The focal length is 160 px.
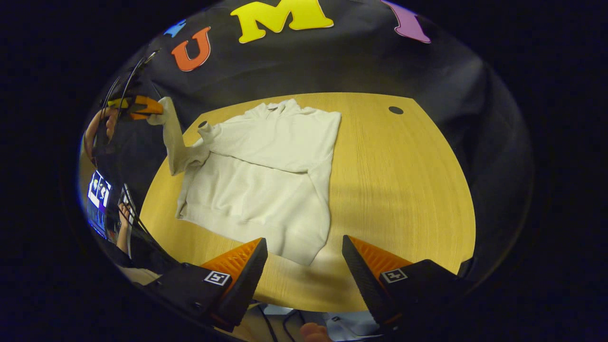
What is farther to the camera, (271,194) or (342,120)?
(342,120)

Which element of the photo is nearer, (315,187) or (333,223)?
(333,223)

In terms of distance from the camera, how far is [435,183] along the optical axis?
24.8 centimetres

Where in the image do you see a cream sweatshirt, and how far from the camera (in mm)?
(266, 175), 333 mm

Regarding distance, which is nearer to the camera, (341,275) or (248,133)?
(341,275)

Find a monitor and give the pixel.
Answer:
[97,192]

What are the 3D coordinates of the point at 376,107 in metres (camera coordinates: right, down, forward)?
(0.256, -0.275, 0.450)

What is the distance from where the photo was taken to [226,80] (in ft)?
1.630

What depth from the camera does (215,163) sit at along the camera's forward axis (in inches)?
15.29

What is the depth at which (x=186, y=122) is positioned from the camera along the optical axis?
2.425ft

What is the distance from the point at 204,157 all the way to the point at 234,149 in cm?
10.9

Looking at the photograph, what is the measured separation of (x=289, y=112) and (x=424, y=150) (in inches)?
17.30

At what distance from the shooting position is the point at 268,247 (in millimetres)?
231

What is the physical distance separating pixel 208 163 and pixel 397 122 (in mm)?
594

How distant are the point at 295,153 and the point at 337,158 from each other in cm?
9.7

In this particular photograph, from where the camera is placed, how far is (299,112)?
468 millimetres

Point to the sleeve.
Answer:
(173, 137)

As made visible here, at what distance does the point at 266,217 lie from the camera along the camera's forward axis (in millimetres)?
271

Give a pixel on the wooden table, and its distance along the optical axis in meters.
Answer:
[394,190], 0.263 meters

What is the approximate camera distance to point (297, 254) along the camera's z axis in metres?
0.221

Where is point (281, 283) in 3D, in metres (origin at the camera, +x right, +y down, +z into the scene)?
(-0.040, 0.210, 0.194)
